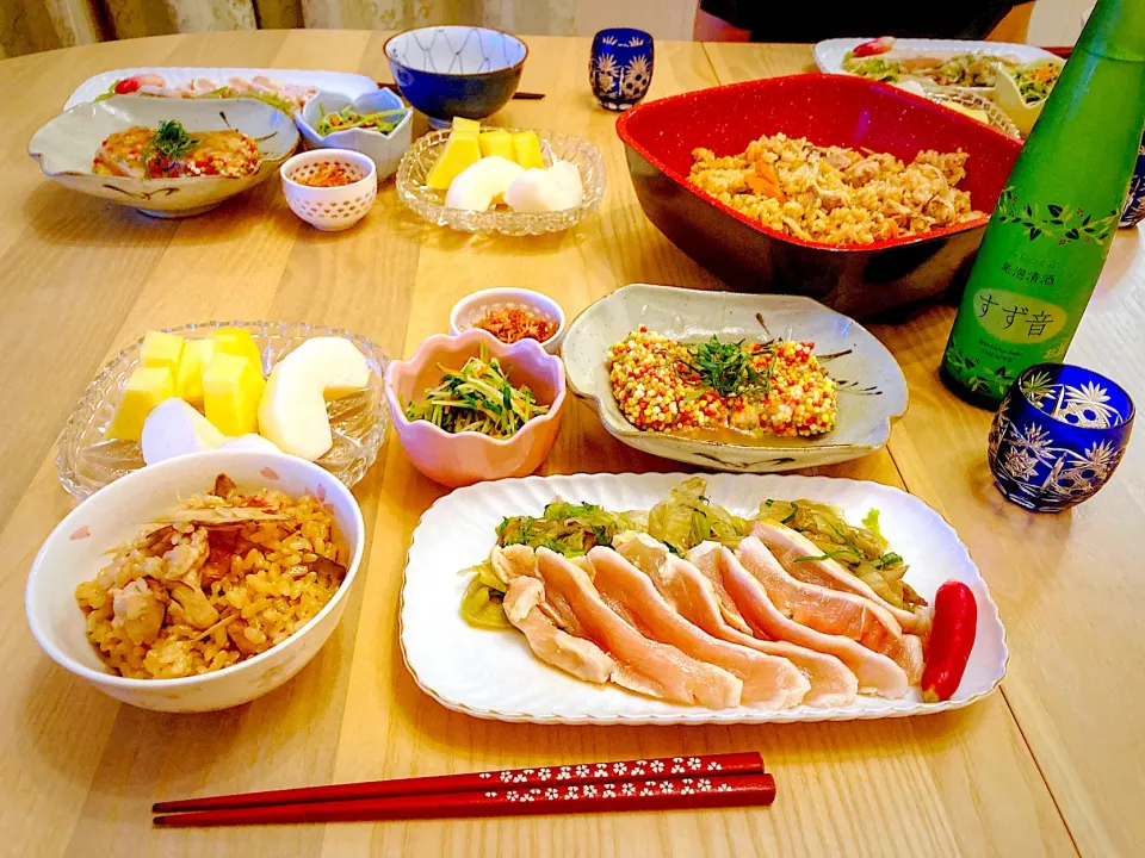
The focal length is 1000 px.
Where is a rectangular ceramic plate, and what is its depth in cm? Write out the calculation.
Pixel: (568, 698)
Endpoints: (401, 613), (983, 584)
Apparent span = sqrt((983 - 401)**2 + (613 - 584)**2) = 583 px
Actual span ~ 24.0 cm
Depth = focal length * actual span / apparent span = 1000 * 24.0 / 583 = 41.2 cm
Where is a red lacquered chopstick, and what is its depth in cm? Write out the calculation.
Pixel: (503, 802)
Endpoints: (155, 821), (771, 788)
Apparent span = sqrt((771 - 155)**2 + (821 - 788)**2) = 617 px
Actual span ~ 22.5 cm
Depth = focal length * actual span / apparent span = 1000 * 22.5 / 617 = 36.5 cm
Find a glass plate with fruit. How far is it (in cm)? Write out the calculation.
Pixel: (230, 400)
Endpoints: (68, 420), (381, 381)
Apparent span = sqrt((381 - 68)**2 + (420 - 381)**2) = 315 px
Actual span ~ 15.0 cm
Depth = focal length * actual span / apparent span = 1000 * 15.0 / 315 = 47.6 cm
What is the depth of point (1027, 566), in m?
0.460
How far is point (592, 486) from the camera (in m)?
0.470
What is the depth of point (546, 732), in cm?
38.9
